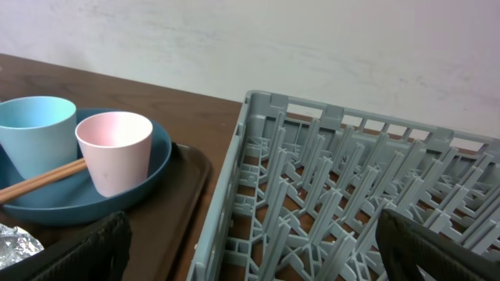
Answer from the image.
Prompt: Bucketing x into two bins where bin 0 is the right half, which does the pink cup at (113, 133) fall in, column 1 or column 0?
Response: column 1

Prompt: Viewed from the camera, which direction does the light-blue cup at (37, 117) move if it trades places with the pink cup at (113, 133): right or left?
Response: right

